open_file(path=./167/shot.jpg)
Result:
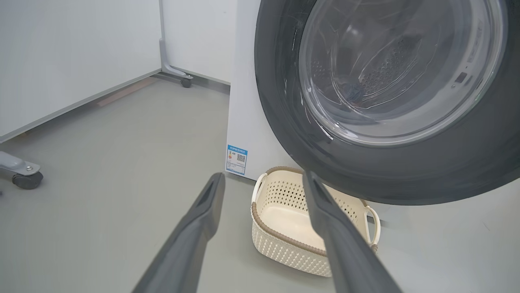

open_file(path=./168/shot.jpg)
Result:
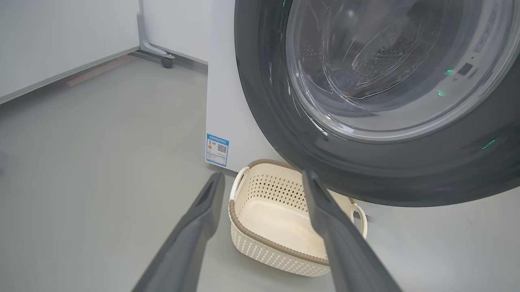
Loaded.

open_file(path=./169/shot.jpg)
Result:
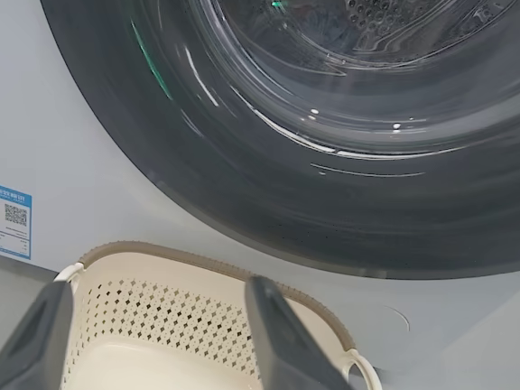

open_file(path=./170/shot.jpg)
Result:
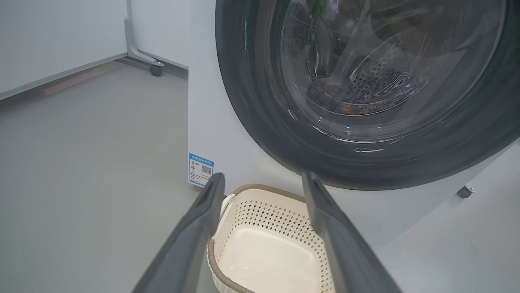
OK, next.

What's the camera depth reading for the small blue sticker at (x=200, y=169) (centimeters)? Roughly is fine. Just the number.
46
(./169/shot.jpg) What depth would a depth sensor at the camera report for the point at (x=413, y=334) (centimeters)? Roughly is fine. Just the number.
50
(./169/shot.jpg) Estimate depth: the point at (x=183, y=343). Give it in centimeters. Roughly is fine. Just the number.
46
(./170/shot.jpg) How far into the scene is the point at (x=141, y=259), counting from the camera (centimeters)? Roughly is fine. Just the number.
38
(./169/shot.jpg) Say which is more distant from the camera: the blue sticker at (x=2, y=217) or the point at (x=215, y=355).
point at (x=215, y=355)
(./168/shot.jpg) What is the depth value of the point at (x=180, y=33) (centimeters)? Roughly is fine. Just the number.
80
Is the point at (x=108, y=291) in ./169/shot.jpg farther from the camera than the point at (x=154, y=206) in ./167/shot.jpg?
No
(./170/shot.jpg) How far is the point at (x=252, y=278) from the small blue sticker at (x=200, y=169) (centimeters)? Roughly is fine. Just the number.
25
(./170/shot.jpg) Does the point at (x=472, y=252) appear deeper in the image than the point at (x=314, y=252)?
Yes
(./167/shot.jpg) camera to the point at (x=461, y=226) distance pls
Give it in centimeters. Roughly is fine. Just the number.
61
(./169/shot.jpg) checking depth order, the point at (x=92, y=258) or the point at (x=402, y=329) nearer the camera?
point at (x=92, y=258)
